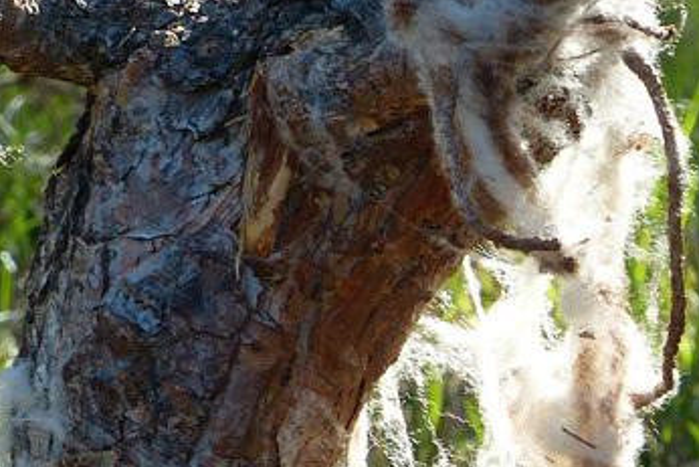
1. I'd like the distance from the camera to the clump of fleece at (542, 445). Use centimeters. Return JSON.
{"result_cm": 111.8}
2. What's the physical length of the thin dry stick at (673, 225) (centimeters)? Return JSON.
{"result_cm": 14.3}
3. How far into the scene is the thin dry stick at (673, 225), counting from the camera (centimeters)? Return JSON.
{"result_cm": 106.2}
